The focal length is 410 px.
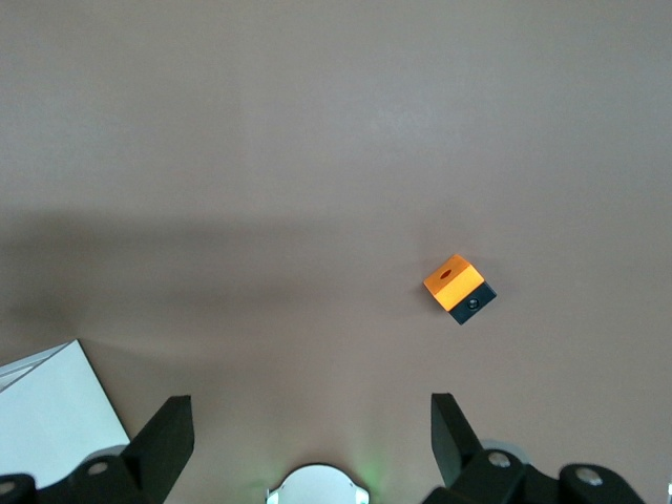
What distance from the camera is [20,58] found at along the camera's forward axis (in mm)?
581

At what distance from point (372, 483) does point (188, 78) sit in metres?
0.761

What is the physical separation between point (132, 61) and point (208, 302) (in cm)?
37.9

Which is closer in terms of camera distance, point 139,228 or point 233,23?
point 233,23

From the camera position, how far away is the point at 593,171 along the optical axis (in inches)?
24.89

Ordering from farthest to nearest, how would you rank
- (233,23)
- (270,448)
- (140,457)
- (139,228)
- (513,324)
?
(270,448) > (513,324) > (139,228) > (233,23) > (140,457)

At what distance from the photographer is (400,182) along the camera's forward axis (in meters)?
0.632

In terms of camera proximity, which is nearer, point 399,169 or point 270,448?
point 399,169

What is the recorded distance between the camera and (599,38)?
58.8cm

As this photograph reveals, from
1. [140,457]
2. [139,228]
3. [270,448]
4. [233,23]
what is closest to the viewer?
[140,457]

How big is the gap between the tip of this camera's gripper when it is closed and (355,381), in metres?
0.569

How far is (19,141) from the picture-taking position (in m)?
0.607

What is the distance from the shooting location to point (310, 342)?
68.9 cm

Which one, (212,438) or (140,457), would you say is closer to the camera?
(140,457)

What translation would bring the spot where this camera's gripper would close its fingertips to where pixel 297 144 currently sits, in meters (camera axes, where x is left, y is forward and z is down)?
(0.051, 0.452, -0.225)

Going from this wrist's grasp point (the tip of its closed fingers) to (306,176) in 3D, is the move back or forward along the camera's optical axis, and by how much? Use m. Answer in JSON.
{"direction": "forward", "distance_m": 0.464}

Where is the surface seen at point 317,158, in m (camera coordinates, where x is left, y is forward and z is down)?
(0.032, 0.621, -0.146)

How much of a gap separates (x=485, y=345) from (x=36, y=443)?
2.228 feet

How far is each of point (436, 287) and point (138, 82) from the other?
1.760ft

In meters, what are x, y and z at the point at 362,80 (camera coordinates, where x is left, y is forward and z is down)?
(-0.036, 0.596, -0.255)

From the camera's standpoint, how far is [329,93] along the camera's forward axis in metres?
0.600

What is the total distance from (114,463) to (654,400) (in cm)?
90.6

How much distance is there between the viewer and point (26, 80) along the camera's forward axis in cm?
58.8

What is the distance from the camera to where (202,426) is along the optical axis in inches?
28.31

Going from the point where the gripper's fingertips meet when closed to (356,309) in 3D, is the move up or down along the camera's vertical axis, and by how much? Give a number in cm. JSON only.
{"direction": "down", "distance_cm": 3.3}

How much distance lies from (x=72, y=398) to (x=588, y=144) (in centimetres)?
88.6

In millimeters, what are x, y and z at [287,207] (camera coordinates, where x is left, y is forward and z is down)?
(80, 638, -73)
